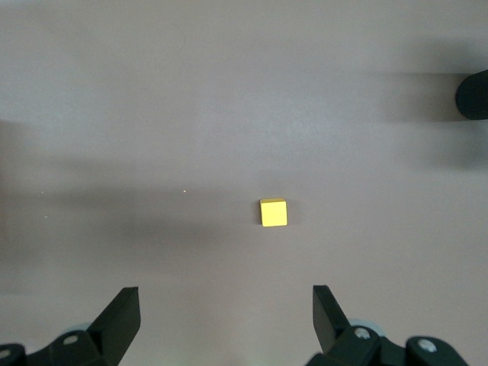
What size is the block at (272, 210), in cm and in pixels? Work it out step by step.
True span ~ 5.6 cm
Edge pixels: (272, 198), (274, 226)
Apparent span = sqrt((274 - 272)**2 + (226 - 198)**2) = 28 px
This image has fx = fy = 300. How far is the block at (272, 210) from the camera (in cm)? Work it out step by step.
Depth = focal length * true span / apparent span = 300 * 5.6 / 28 = 60.0 cm
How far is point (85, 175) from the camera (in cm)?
63.8
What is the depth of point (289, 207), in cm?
64.3
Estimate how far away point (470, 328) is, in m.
0.674
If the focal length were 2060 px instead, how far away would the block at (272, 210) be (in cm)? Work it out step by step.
Depth = focal length * true span / apparent span = 2060 * 5.6 / 28 = 412.0 cm
